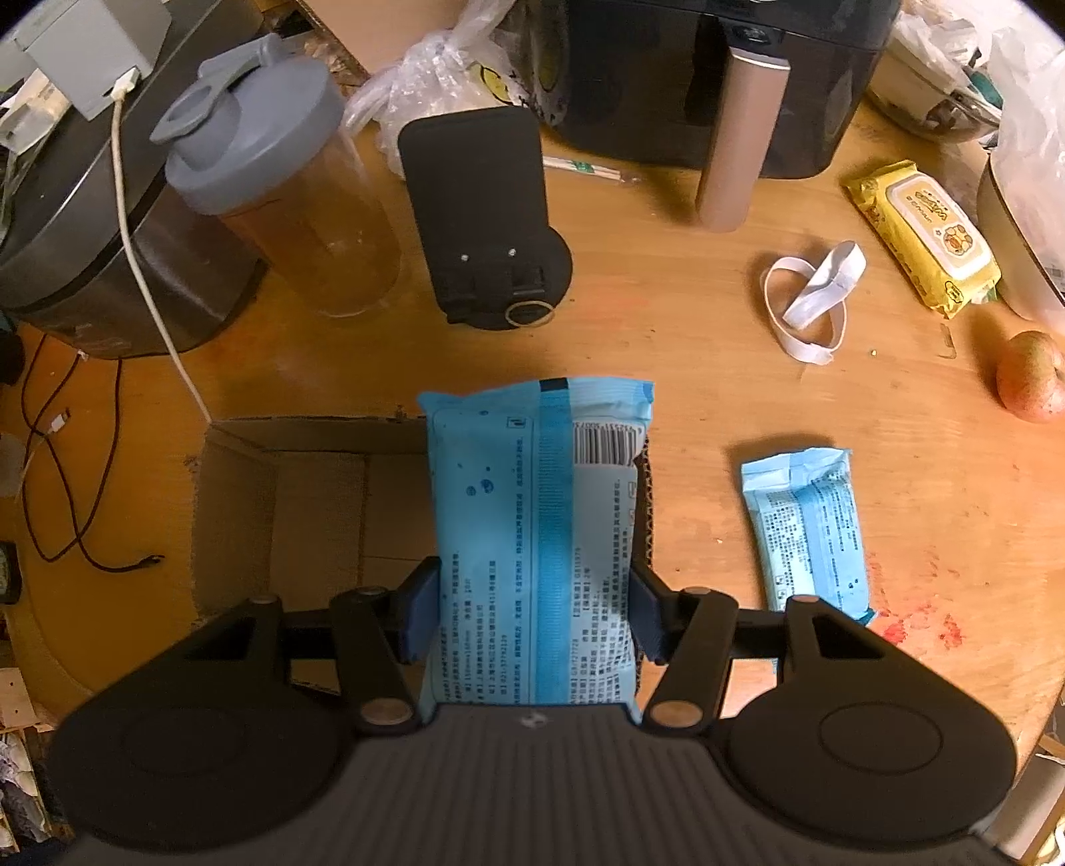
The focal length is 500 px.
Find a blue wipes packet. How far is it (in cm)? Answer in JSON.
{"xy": [530, 464], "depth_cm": 13.0}
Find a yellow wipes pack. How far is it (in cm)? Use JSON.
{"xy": [922, 226], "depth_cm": 26.1}
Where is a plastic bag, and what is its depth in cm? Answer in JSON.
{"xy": [456, 70], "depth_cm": 24.8}
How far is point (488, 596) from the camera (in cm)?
12.4
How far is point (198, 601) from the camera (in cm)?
21.2
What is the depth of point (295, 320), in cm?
32.0
